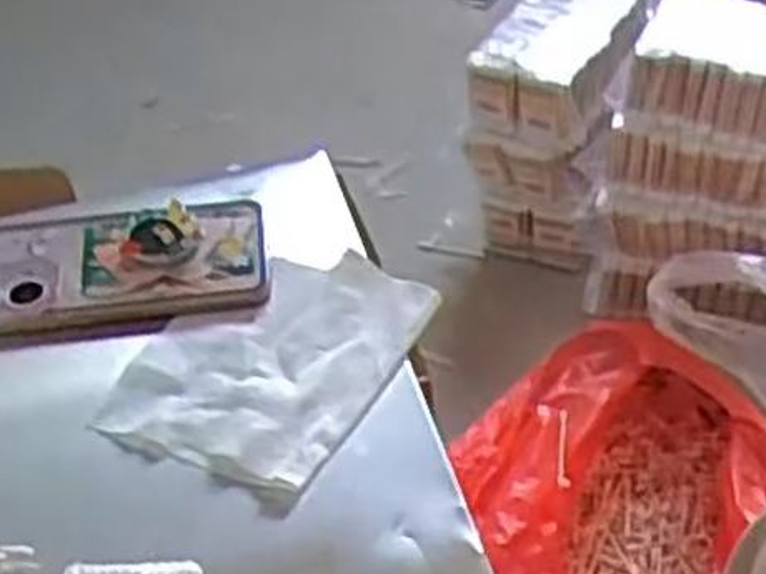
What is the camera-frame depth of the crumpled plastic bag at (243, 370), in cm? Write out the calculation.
Edge pixels: (354, 251), (195, 467)
True span parallel to the image plane ~ 13.3 cm
Span in pixels = sqrt((354 - 195)**2 + (467 - 251)**2) = 268 px
Focal length ~ 1260 px
Distance from the camera = focal length * true span / span in pixels = 1260 * 13.3 / 268 = 62.5 cm
